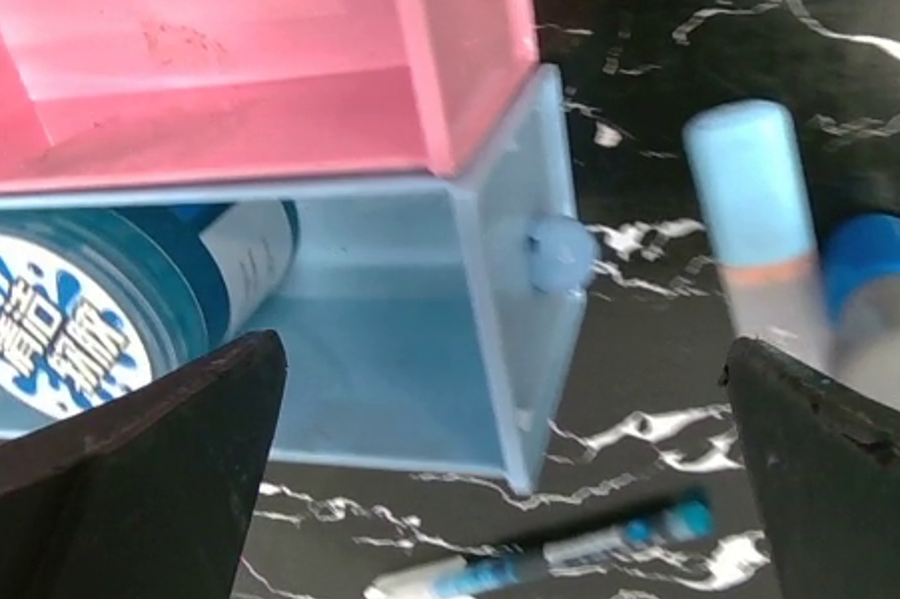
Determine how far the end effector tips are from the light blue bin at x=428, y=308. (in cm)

9.0 centimetres

